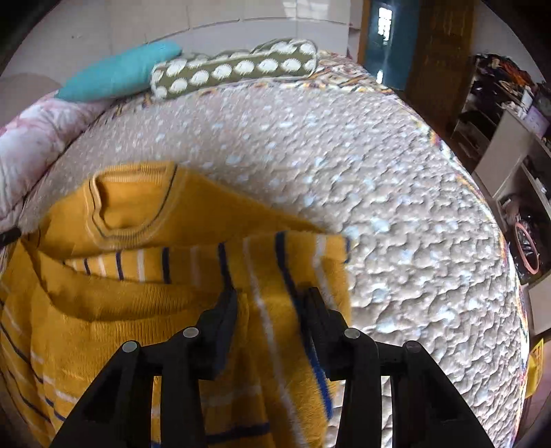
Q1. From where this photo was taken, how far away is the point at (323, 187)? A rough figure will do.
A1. 8 in

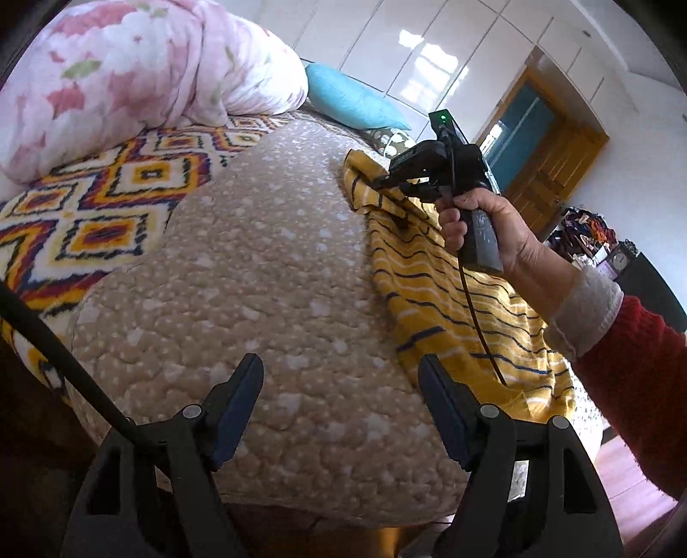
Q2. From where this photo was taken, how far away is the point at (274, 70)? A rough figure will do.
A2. 16 in

